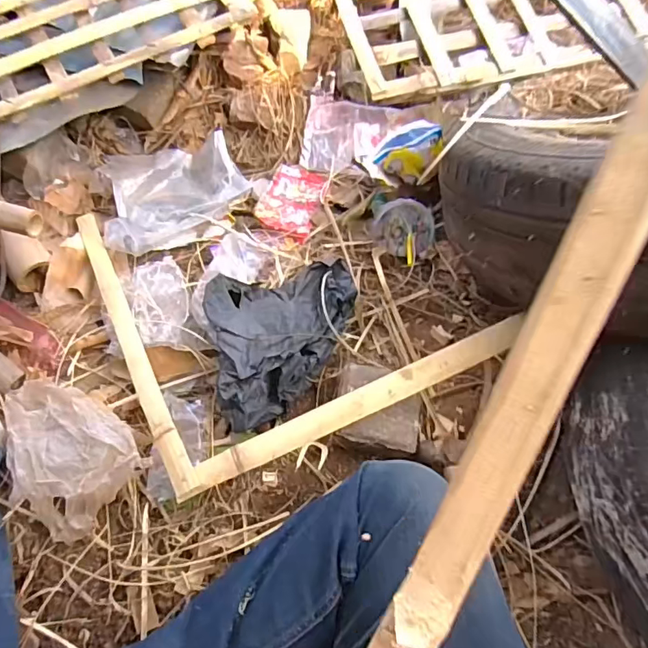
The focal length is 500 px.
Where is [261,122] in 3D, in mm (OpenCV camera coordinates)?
(-124, -379, 939)

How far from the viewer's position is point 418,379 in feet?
2.042

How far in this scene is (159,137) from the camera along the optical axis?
0.952 metres

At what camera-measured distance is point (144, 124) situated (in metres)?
0.942

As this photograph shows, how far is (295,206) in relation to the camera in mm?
881

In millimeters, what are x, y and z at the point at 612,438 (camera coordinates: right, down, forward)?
(283, 115, 538)

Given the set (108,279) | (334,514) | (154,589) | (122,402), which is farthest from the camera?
(108,279)

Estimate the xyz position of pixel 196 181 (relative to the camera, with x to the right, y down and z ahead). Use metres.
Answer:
(-0.243, -0.266, 0.917)

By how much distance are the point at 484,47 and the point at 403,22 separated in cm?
17.1

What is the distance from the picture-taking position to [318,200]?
2.881ft

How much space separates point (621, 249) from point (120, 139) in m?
0.945

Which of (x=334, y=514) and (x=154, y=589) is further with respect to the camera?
(x=154, y=589)

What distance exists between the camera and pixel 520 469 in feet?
0.844

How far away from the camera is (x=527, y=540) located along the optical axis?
626 millimetres

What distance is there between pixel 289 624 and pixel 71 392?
408mm

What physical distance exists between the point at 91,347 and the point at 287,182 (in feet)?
1.486

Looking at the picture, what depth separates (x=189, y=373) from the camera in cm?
68.3

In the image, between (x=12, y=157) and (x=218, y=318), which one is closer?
(x=218, y=318)

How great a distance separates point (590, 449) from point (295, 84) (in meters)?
0.805

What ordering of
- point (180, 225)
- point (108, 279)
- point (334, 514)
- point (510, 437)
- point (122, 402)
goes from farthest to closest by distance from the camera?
point (180, 225)
point (108, 279)
point (122, 402)
point (334, 514)
point (510, 437)

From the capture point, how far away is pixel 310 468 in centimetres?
64.0

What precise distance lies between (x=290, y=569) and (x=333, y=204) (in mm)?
588

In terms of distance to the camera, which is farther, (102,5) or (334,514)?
(102,5)
